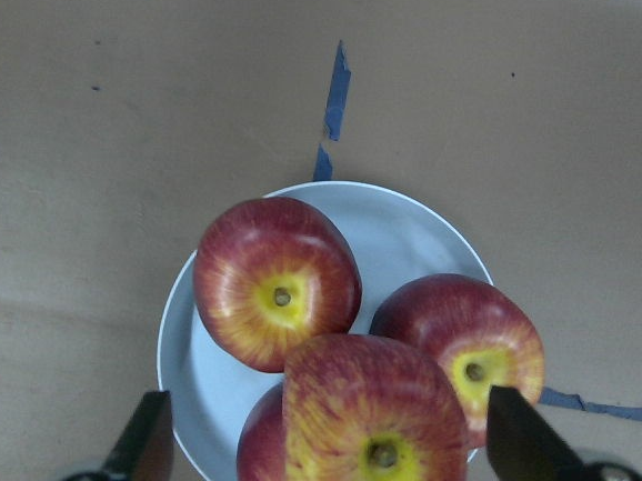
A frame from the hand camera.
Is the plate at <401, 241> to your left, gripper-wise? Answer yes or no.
no

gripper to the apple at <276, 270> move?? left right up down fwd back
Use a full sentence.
To land the fingertips on the apple at <276, 270>, translate the gripper 0.7 in to the left, 1.2 in up and 2.0 in forward.

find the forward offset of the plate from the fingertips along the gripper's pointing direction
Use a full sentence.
The gripper's remaining advance to be level with the plate is 4.7 in.

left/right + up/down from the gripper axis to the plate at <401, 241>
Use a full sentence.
Move the gripper 1.9 in to the right and 1.3 in up.

